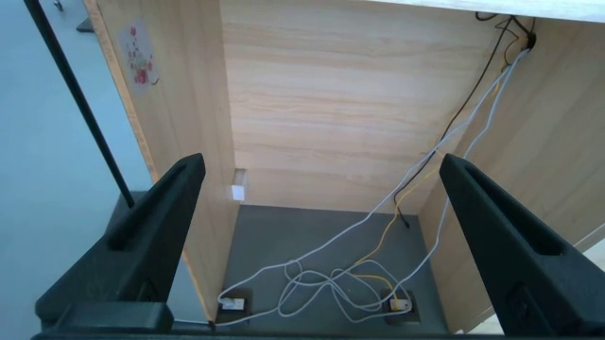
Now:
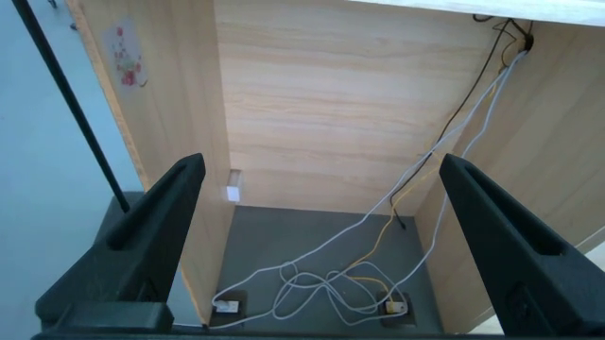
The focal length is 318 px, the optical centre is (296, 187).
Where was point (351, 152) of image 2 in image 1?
[354, 151]
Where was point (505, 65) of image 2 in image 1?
[507, 63]
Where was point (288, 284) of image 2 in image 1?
[293, 282]
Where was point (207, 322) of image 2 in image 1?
[213, 319]
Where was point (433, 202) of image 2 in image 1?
[436, 201]
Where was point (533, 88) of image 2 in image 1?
[536, 86]
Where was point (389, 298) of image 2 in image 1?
[393, 296]
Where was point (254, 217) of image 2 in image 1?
[259, 216]
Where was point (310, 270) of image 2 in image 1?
[315, 268]
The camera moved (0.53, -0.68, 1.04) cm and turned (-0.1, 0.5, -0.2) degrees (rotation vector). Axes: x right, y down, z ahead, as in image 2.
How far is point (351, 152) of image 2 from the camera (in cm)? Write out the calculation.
In image 1: (354, 151)
Lens distortion: small
With the camera's turn undone = (354, 151) rotated by (0.1, -0.5, 0.2) degrees = (351, 151)
Shift in y = 151 - 152 = -1 px, too small to triangulate
Estimated depth ≈ 101.6 cm
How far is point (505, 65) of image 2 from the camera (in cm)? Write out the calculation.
In image 1: (507, 63)
Lens distortion: small
With the camera's turn undone = (507, 63) rotated by (0.1, -0.5, 0.2) degrees = (504, 64)
Shift in x = 504 - 505 = -1 px, too small to triangulate
Estimated depth ≈ 75.4 cm
